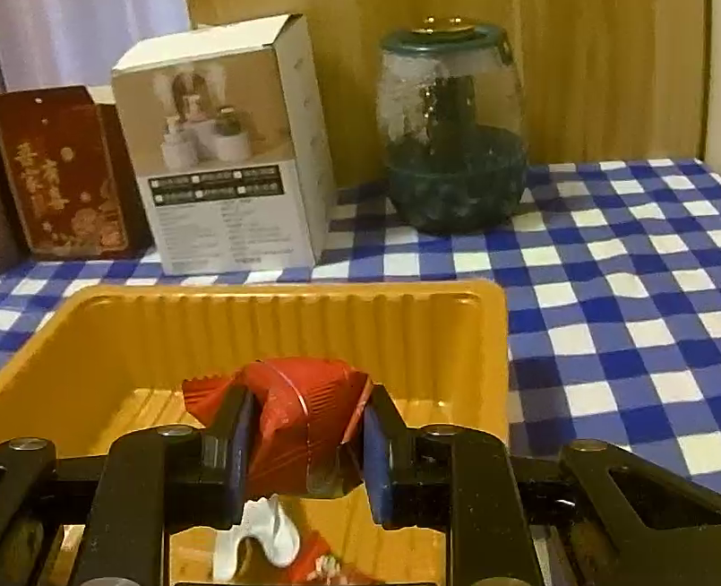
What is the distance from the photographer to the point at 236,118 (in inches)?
18.62

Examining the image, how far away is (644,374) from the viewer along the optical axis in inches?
14.91

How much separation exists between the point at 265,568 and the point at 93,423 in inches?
6.66

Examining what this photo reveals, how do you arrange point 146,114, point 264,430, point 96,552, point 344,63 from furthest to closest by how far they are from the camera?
point 344,63 → point 146,114 → point 264,430 → point 96,552

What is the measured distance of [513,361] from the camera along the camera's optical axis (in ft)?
1.336

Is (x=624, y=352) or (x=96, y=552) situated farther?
(x=624, y=352)

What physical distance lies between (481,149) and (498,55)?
2.93 inches

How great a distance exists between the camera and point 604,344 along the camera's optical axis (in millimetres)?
409

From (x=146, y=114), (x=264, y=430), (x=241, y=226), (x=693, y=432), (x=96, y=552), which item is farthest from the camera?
(x=241, y=226)

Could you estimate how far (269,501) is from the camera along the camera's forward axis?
300mm

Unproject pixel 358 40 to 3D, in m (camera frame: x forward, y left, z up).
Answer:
(0.581, -0.001, 0.229)

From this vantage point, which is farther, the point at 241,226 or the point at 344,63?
the point at 344,63

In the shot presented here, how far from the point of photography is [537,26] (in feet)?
1.888

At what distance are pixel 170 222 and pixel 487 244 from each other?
25.7 centimetres

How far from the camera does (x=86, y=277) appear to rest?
56.0cm

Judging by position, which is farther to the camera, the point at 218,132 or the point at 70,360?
the point at 218,132

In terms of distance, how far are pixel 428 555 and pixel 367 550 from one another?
2.9 centimetres

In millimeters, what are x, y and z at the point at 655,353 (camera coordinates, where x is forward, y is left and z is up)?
(393, -186, -40)

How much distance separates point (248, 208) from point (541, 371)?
0.255 m

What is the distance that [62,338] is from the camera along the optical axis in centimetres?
38.2

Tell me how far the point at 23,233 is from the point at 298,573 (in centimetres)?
45.4

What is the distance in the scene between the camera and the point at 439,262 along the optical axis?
520 mm

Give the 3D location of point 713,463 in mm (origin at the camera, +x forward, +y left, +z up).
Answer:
(311, -186, -92)
